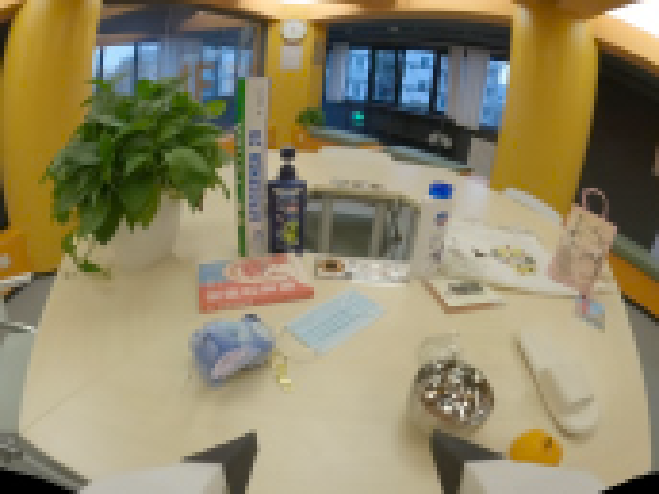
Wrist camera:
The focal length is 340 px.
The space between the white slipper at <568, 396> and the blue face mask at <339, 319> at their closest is 25.3 cm.
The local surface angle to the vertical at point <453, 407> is 80°.
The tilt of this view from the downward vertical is 62°.
